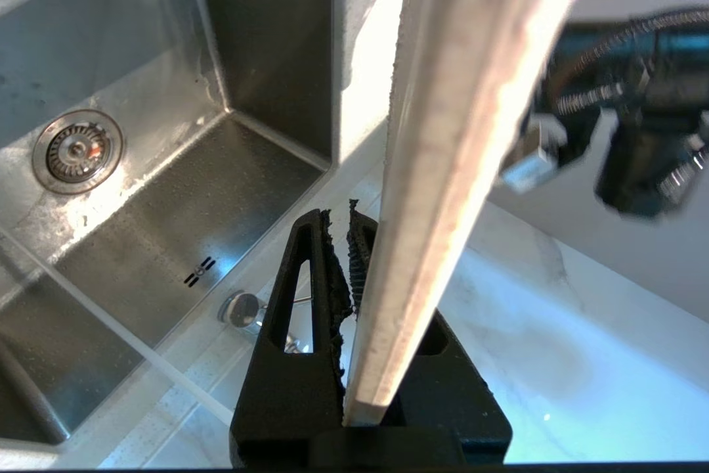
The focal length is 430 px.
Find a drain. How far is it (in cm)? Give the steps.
Location: (78, 148)
Opposite edges: (39, 180), (115, 123)
Apparent span = sqrt((115 - 39)**2 + (180 - 123)**2) = 95 px
Real span ~ 11.5 cm
Distance = focal length * real span / apparent span = 430 * 11.5 / 95 = 52.1 cm
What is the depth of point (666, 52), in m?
0.269
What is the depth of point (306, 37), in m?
0.486
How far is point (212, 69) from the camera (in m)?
0.620
